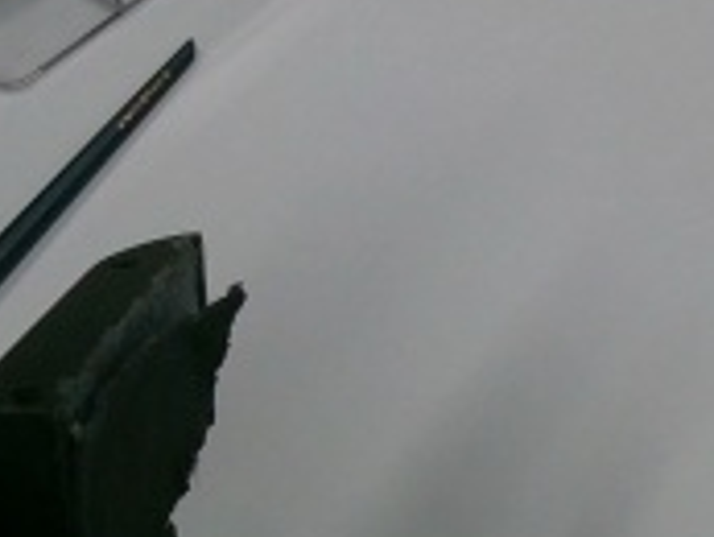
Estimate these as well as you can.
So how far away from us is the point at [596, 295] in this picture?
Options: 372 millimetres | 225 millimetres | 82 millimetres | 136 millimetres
225 millimetres
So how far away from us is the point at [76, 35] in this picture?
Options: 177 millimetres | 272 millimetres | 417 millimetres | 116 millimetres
272 millimetres
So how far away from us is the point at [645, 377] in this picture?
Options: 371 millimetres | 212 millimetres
212 millimetres
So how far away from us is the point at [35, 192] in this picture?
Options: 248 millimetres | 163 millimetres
248 millimetres
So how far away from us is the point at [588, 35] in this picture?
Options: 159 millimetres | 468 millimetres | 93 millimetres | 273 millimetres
273 millimetres
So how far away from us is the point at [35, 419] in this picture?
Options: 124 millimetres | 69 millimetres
69 millimetres
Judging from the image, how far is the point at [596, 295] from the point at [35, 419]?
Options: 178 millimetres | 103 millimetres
178 millimetres
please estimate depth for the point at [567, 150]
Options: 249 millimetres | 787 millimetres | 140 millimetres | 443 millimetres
249 millimetres
